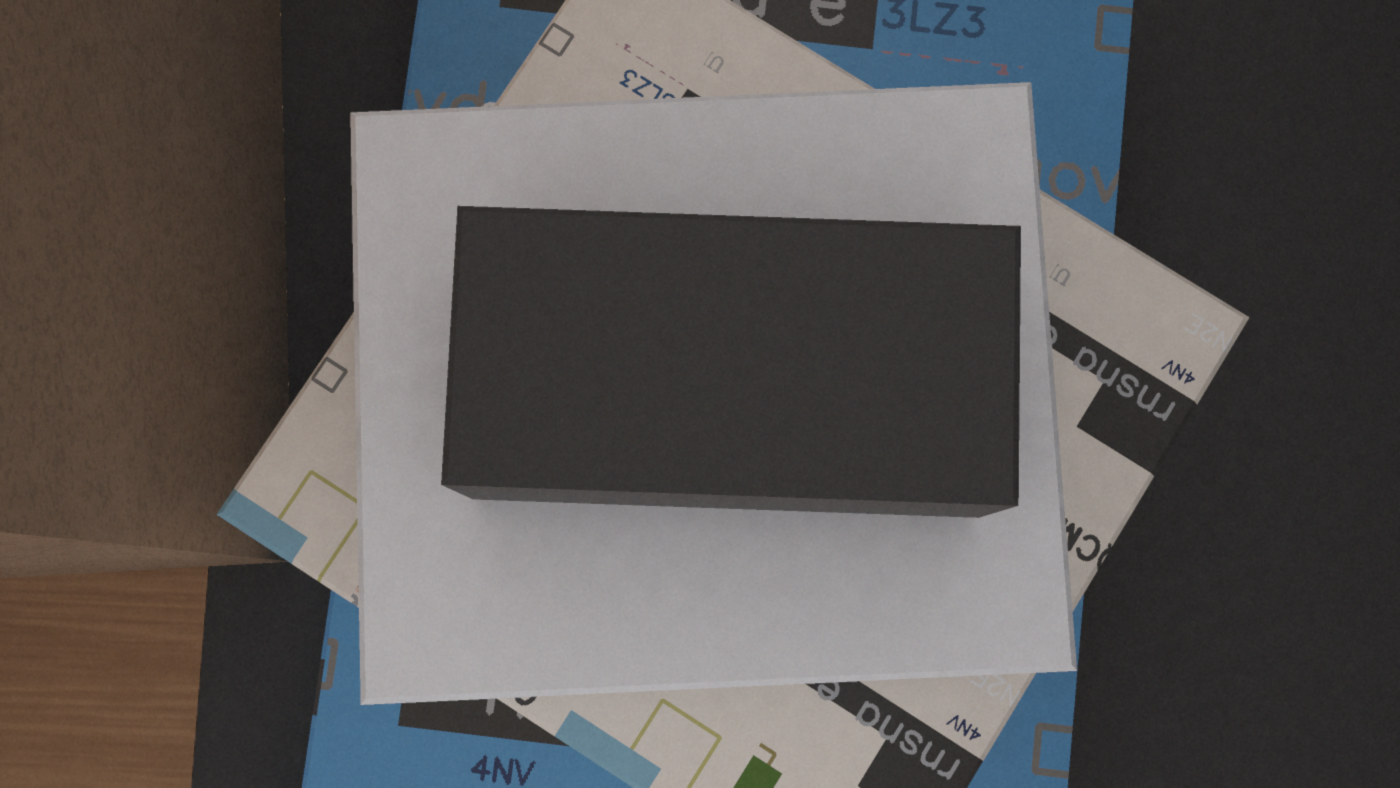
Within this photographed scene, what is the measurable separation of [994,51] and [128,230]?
160 millimetres

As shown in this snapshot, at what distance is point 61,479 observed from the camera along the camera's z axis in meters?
0.193

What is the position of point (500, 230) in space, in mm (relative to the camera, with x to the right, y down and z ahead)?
(-22, -18, 170)

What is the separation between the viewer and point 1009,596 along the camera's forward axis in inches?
7.49

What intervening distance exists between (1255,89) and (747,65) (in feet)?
0.447

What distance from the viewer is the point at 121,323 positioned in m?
0.216

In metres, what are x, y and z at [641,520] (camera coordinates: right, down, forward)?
(-0.007, 0.016, 0.191)

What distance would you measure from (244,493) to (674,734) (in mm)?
70

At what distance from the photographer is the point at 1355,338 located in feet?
1.010

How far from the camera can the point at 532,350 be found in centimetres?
16.8

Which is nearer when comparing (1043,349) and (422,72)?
(1043,349)

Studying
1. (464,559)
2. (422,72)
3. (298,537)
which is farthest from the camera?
(422,72)

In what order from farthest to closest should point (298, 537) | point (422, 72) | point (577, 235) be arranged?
1. point (422, 72)
2. point (298, 537)
3. point (577, 235)

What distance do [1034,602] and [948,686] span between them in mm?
32

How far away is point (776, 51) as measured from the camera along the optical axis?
23.0 cm

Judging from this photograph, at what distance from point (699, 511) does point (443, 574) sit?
32 millimetres

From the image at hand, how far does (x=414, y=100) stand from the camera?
0.953ft

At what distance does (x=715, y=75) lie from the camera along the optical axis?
230mm

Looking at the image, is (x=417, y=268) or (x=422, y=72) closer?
(x=417, y=268)

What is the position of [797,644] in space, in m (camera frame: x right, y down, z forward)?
(0.012, 0.031, 0.189)

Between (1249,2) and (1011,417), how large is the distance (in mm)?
188

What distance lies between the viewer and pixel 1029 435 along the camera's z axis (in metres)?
0.193
